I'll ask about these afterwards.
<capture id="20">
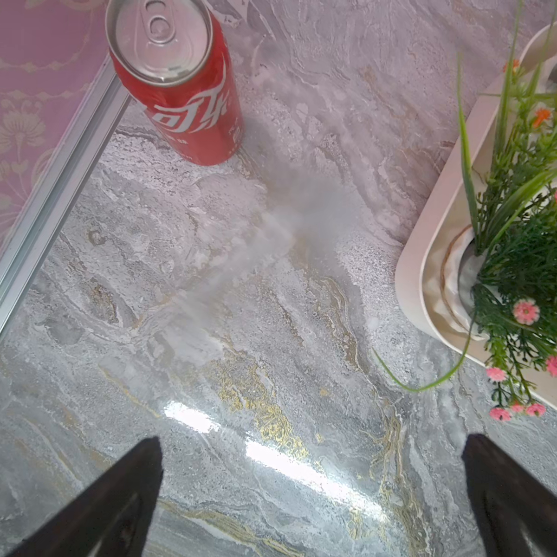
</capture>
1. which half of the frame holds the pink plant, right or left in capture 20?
Right.
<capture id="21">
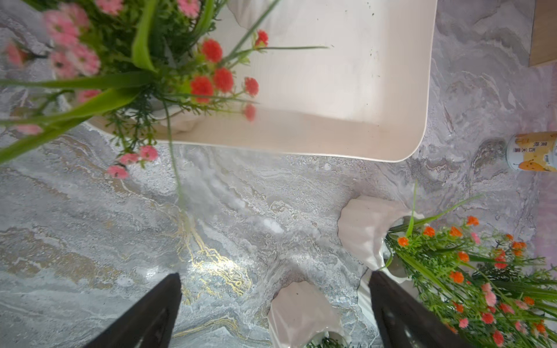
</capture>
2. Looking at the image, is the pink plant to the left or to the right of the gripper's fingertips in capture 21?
Left.
